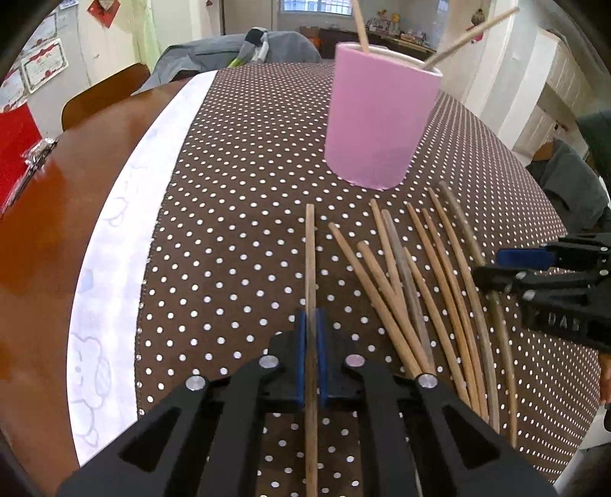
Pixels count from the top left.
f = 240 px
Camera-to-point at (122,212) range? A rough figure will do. Close to 16 centimeters.
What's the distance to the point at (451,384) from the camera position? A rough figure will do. It's 11 centimeters away.
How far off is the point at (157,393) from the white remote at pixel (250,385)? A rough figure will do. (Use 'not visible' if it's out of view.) not visible
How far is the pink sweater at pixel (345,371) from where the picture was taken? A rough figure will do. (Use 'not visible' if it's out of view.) not visible
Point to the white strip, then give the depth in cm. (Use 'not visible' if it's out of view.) (115,245), 14 centimeters
